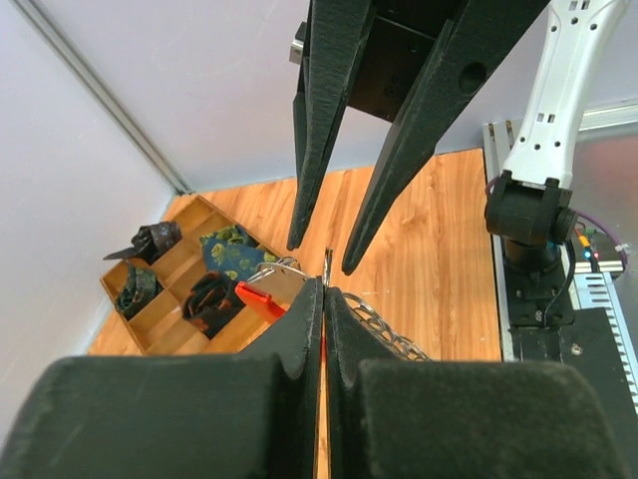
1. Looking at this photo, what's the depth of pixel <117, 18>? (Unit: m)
About 0.685 meters.
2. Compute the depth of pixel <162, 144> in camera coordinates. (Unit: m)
About 0.897 meters.
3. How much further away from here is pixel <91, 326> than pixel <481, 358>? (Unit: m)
About 0.282 meters.
